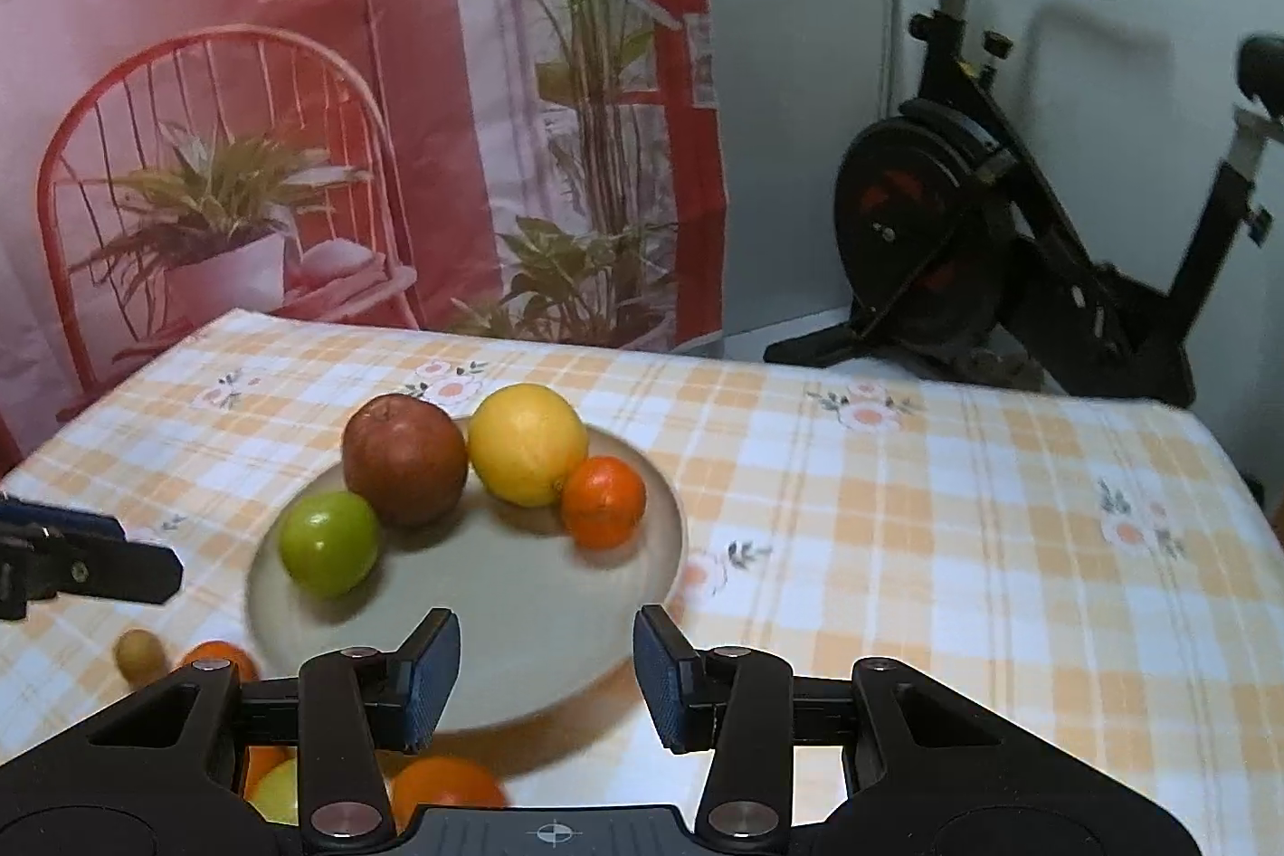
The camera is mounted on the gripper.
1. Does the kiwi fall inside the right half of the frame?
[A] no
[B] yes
[A] no
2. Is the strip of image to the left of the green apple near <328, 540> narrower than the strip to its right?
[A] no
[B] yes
[B] yes
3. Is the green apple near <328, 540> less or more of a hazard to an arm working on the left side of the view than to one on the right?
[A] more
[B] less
[A] more
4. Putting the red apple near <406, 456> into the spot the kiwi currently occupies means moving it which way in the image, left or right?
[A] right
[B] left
[B] left
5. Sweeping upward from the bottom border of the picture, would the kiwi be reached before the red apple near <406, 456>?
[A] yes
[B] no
[A] yes
